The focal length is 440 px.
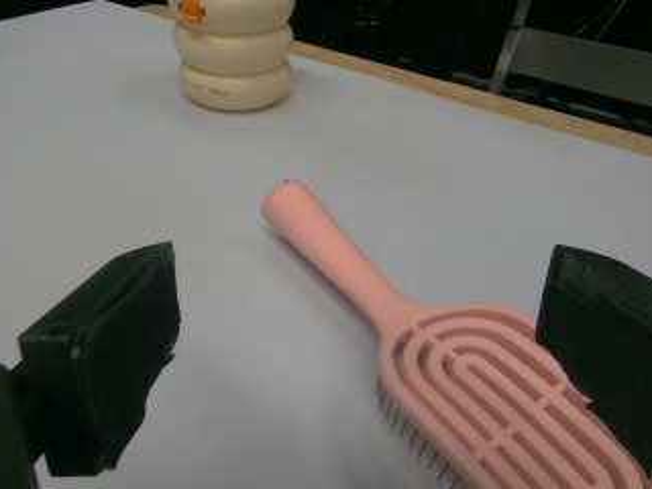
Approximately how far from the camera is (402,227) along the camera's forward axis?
284 mm

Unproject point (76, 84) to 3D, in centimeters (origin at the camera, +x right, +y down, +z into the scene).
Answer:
(-23.5, -15.1, 40.8)

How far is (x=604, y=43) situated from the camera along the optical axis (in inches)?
62.03

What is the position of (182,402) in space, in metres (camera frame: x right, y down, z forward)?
(-0.061, 0.067, 0.186)

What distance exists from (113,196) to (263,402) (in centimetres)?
17.9

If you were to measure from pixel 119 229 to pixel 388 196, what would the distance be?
0.575ft

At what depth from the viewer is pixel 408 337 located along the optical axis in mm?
195

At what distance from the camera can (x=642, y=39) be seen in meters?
1.506

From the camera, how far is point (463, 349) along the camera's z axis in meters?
0.186

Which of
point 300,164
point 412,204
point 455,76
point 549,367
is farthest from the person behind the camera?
point 455,76

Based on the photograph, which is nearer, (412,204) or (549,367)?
(549,367)

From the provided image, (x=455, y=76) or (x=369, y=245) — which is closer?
(x=369, y=245)

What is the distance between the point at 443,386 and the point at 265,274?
0.115 metres

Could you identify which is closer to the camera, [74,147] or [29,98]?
[74,147]

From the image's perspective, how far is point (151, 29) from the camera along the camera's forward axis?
0.542m

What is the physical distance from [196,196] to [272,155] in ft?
0.239

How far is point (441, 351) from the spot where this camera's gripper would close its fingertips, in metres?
0.091

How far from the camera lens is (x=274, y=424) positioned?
0.182m

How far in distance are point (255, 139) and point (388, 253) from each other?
15.8cm

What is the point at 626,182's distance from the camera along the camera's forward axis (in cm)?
34.6

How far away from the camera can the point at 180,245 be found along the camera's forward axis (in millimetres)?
256

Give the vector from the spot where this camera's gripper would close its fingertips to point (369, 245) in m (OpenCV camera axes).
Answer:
(0.021, -0.006, 0.156)

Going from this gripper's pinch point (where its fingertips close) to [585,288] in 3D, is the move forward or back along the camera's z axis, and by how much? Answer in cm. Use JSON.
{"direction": "back", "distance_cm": 3.4}

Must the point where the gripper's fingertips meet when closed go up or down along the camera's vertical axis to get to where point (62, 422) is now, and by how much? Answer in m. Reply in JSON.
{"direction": "down", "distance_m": 0.019}

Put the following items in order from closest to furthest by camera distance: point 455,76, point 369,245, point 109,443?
point 109,443
point 369,245
point 455,76

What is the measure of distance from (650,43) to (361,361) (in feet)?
5.980

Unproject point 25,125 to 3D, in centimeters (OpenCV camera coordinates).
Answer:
(-24.2, -9.6, 34.7)
